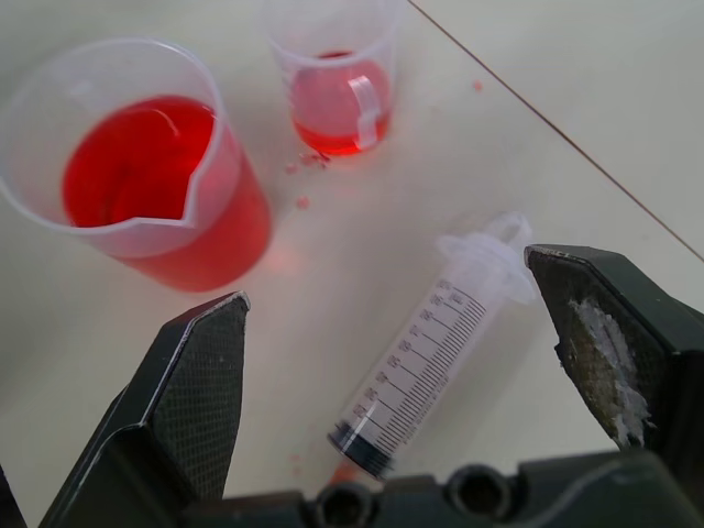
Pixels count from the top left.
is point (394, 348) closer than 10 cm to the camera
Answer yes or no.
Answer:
no
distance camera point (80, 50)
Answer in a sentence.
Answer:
It's about 18.4 cm away.
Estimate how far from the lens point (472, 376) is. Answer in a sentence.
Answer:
It's roughly 21.8 cm from the lens.
